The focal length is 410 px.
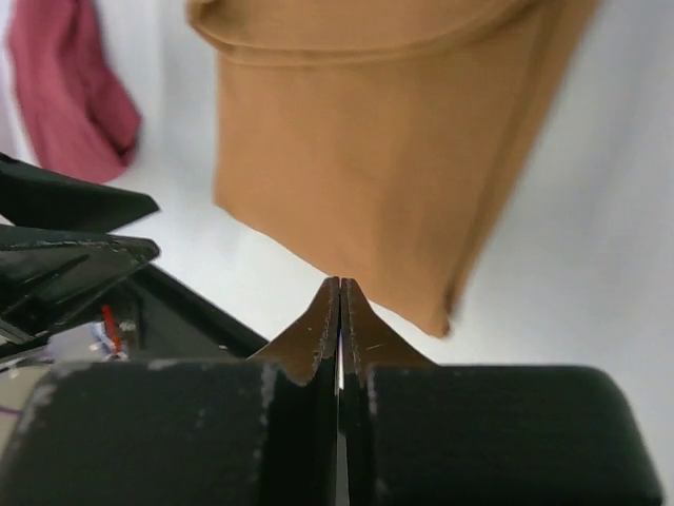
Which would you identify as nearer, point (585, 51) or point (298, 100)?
point (585, 51)

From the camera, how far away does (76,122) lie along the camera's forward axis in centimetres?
37.0

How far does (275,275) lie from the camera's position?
307 millimetres

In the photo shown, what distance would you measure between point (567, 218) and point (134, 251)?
0.761ft

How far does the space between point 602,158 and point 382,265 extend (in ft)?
0.390

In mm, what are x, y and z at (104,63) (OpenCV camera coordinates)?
(-207, -166, 359)

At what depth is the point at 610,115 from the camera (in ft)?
0.525

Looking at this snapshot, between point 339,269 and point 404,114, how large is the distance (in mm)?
102

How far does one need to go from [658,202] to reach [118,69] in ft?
1.370

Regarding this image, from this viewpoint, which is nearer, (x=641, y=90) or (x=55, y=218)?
(x=641, y=90)

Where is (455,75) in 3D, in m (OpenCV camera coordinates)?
(0.053, -0.080, 0.185)

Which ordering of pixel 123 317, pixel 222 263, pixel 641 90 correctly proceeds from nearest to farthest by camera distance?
pixel 641 90, pixel 222 263, pixel 123 317

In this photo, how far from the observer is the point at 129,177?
0.406m

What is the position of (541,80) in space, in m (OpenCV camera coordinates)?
(0.083, -0.070, 0.166)

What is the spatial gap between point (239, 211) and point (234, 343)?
12.2cm

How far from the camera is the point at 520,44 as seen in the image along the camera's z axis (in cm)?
16.6

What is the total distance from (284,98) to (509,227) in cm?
15.4

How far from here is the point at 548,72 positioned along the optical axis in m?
0.164

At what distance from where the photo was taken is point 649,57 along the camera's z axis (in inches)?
5.89

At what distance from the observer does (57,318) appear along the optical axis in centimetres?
23.2

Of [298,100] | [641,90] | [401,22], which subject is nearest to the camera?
[641,90]

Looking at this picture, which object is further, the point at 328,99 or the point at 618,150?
the point at 328,99

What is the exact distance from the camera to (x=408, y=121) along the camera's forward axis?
20.7 centimetres
